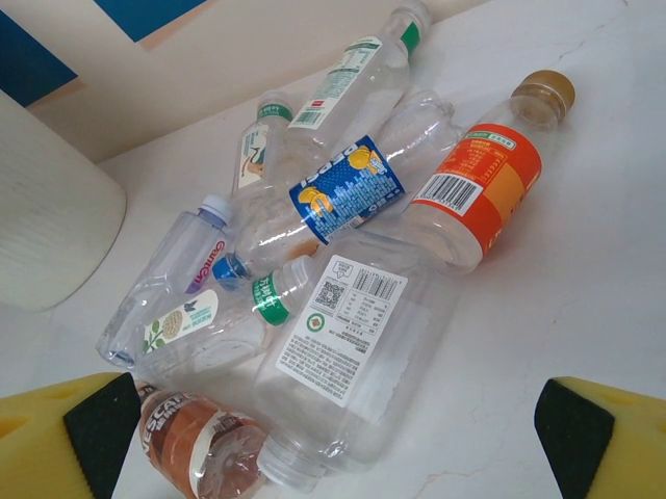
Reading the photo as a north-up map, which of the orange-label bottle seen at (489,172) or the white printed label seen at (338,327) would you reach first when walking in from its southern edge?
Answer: the white printed label
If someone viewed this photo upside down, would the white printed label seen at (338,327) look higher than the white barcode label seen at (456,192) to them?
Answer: yes
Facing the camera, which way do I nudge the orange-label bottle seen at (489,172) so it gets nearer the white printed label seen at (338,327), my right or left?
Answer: right
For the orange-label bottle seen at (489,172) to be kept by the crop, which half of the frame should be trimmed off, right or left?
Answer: left
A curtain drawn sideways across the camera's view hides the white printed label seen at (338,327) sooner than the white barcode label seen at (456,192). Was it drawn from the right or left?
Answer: left
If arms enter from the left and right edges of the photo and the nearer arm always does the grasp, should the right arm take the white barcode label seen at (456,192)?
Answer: yes
